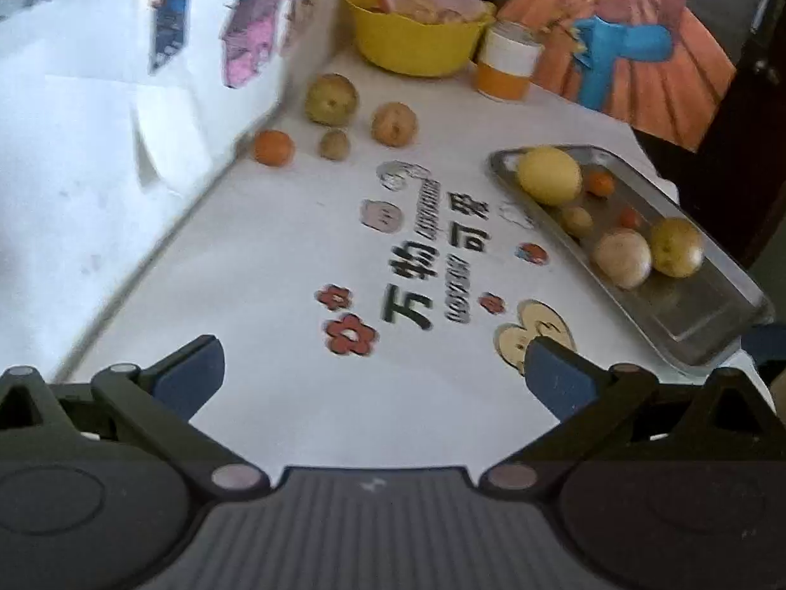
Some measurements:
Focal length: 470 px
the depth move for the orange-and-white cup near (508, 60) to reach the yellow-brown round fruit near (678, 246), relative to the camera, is closer
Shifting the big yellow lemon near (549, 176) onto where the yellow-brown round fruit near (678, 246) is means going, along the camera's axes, 106 mm right, 63 mm down and 55 mm back.
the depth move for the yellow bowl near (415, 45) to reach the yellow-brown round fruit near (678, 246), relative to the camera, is closer
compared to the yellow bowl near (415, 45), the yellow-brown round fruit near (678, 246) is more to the right in this shot.
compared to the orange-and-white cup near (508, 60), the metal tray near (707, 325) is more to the right in this shot.
